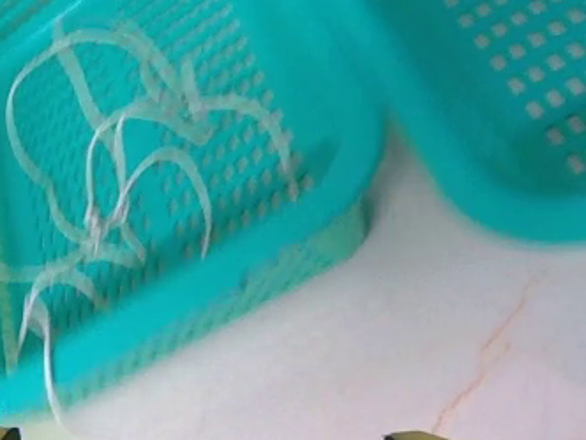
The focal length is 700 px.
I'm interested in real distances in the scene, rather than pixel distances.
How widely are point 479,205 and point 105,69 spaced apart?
311 mm

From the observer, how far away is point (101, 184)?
0.40 metres

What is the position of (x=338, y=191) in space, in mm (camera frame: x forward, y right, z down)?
(214, 13, -9)

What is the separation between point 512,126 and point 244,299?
139mm

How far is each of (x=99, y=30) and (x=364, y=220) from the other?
24.4cm

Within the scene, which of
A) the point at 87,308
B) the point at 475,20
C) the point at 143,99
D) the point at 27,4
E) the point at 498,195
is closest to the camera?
the point at 498,195

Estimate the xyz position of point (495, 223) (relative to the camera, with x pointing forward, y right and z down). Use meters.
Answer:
(0.193, 0.052, 0.001)

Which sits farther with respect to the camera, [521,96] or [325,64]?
[521,96]

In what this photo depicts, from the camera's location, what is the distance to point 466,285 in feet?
0.97

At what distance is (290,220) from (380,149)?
0.03 m

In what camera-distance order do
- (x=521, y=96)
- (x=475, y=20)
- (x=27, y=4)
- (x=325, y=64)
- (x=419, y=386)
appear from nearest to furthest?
(x=325, y=64), (x=419, y=386), (x=521, y=96), (x=475, y=20), (x=27, y=4)

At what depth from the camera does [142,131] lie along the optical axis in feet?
1.32

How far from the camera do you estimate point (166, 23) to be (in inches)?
16.87

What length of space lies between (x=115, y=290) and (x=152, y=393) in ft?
0.20

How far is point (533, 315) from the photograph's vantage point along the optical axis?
0.28 metres

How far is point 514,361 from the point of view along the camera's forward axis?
278 millimetres

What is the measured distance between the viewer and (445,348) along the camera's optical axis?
289 mm

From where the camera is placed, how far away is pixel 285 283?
0.32 meters

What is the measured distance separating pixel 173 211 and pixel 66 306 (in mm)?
81

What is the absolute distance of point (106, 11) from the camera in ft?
1.50

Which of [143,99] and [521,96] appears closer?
[521,96]

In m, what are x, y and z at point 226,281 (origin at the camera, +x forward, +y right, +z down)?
(0.221, -0.021, 0.020)

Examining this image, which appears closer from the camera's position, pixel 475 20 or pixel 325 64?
pixel 325 64
